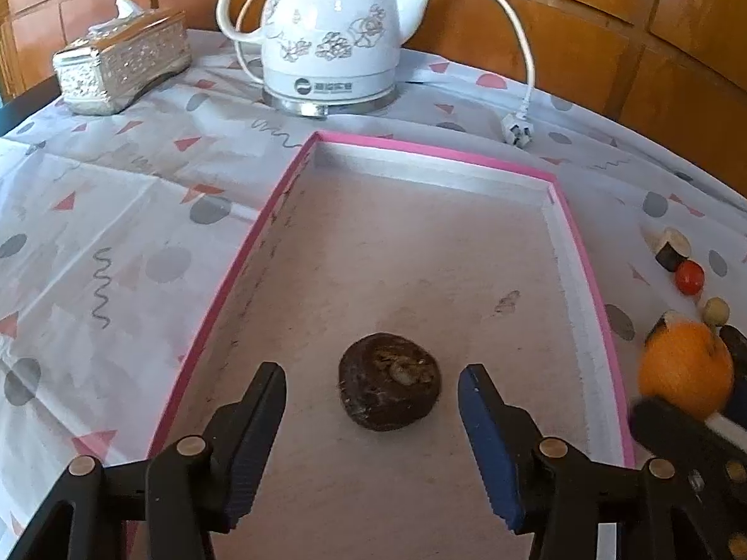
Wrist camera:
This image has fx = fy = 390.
The white teapot at x=333, y=31 reaches the orange at x=687, y=367 after moving, by the camera's directions, 14 cm to the right, 25 cm down and 21 cm back.
the dark brown round fruit at x=389, y=379 is the destination; in depth from the camera, the orange at x=687, y=367 goes farther
To reach the orange at x=687, y=367, the dark brown round fruit at x=389, y=379 would have to move horizontally in the image, toward the right.
The vertical direction in the picture that takes the white teapot at x=333, y=31 to the dark brown round fruit at x=389, y=379 is down.
